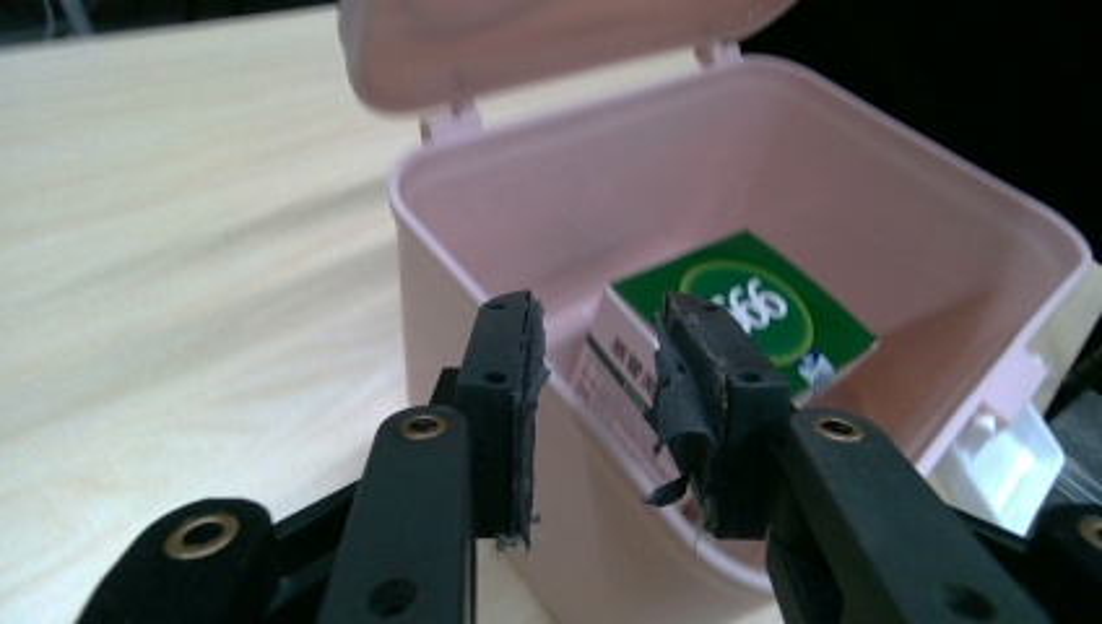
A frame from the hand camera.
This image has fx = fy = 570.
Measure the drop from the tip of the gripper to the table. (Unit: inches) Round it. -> Approximately 6 inches.
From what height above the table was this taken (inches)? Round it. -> Approximately 9 inches.
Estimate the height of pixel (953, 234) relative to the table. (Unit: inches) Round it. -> Approximately 4 inches.
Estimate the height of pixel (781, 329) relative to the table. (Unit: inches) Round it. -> Approximately 3 inches.
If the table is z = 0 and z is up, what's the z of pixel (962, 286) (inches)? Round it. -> Approximately 3 inches.
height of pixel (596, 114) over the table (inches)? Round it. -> Approximately 5 inches.
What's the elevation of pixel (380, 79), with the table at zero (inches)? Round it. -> Approximately 6 inches.
